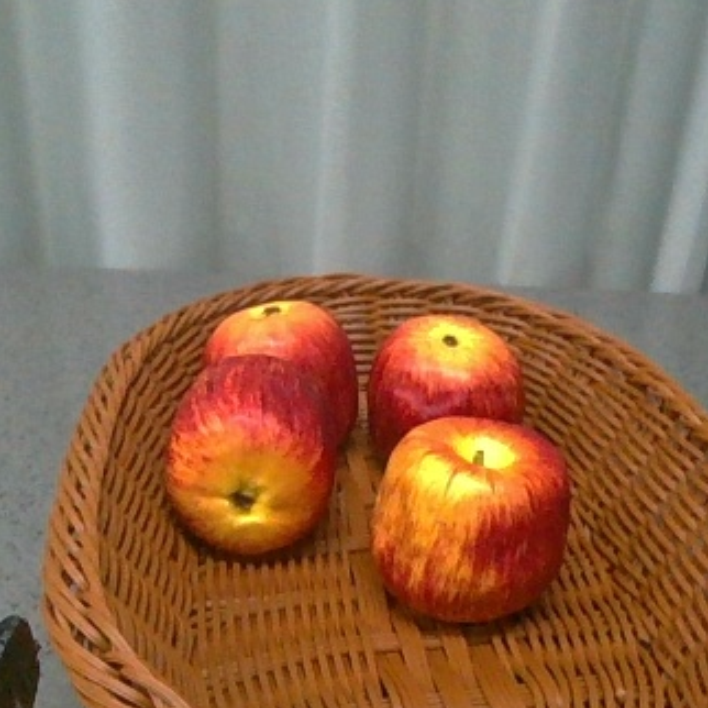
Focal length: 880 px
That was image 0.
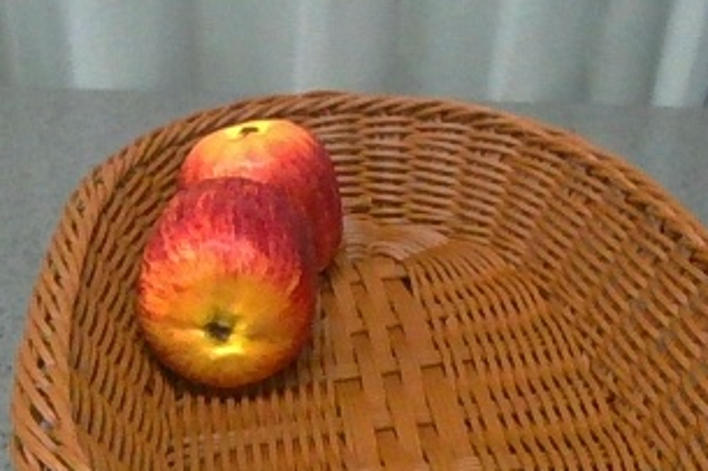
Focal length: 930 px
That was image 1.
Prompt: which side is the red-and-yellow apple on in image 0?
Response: right

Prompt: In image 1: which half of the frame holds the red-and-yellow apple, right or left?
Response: left

